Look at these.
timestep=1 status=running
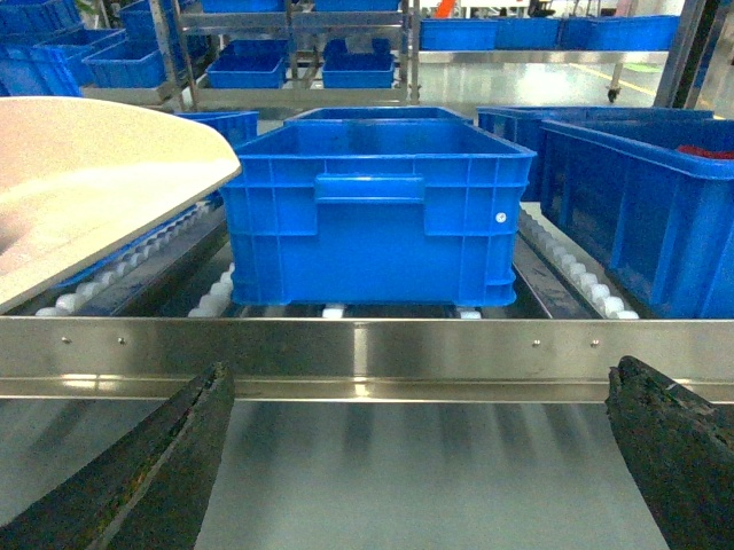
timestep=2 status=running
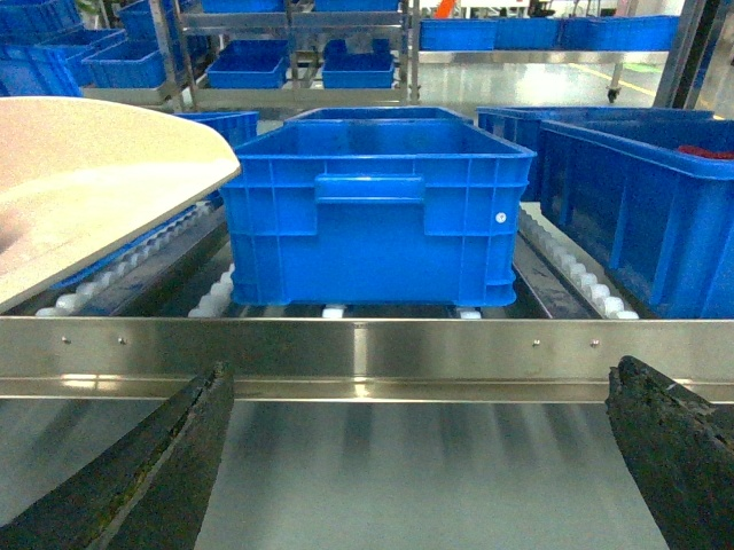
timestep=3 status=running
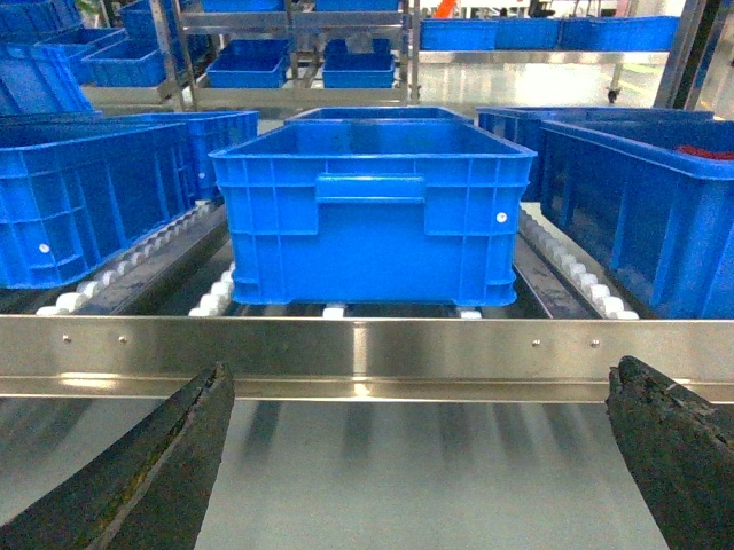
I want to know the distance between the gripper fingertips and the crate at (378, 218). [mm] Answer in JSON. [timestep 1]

{"value_mm": 380}

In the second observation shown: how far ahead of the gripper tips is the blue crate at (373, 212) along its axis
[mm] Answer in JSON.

{"value_mm": 364}

